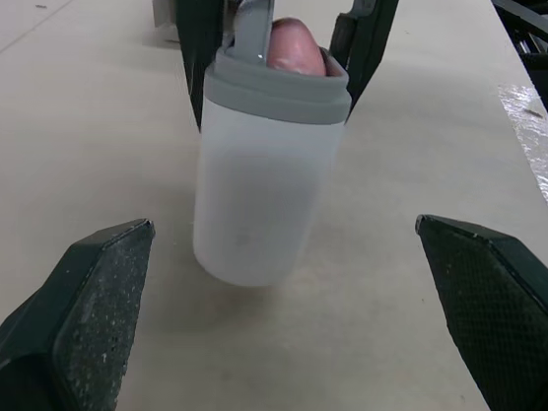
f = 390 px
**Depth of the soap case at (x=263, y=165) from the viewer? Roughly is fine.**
about 12 centimetres

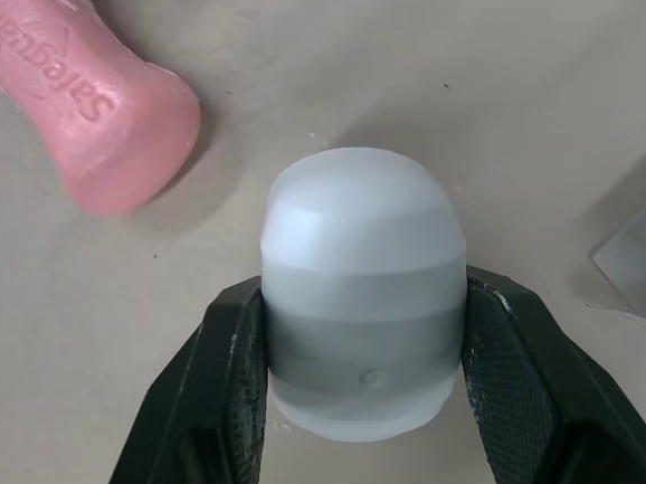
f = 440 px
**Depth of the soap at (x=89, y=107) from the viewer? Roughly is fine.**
about 11 centimetres

